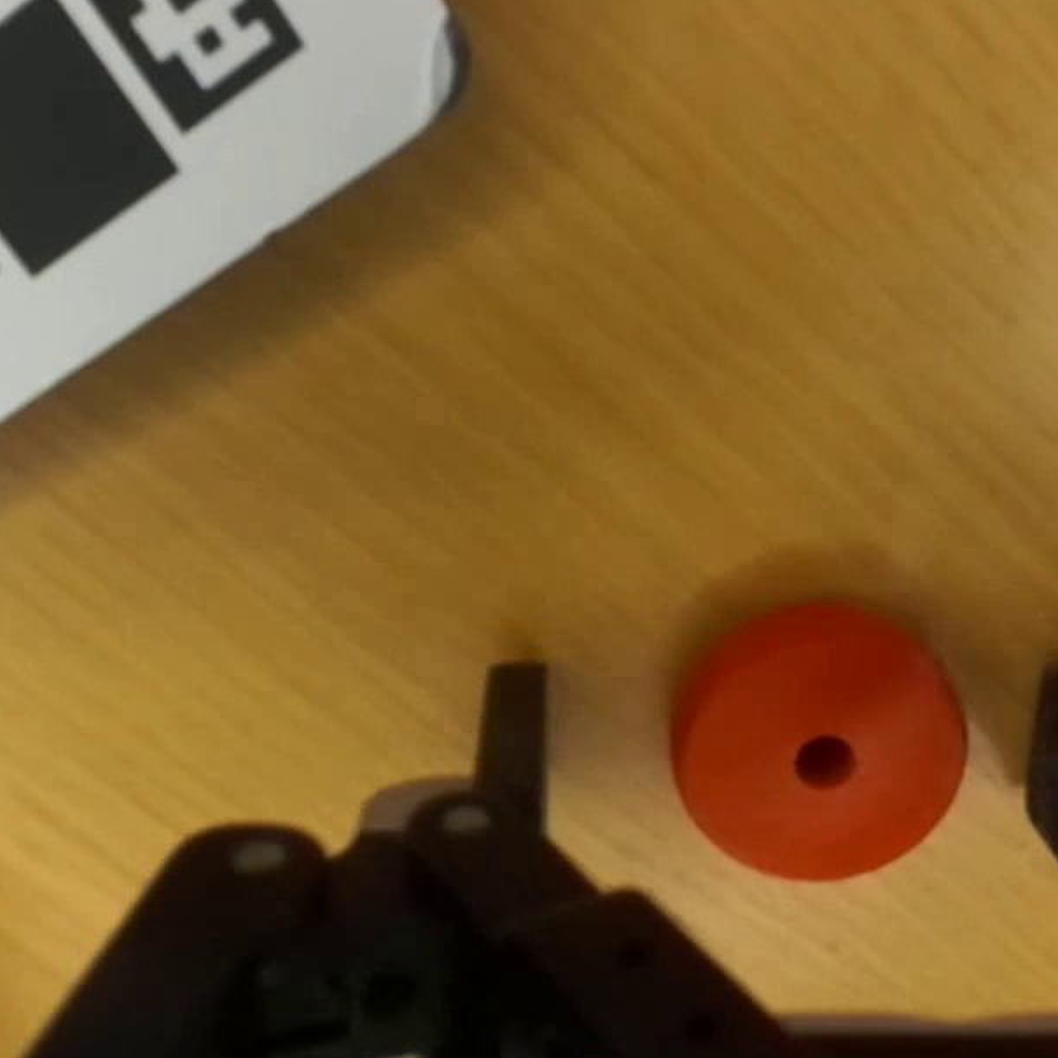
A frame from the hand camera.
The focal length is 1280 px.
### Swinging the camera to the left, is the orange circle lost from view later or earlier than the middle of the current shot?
earlier

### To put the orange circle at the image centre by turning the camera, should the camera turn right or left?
right

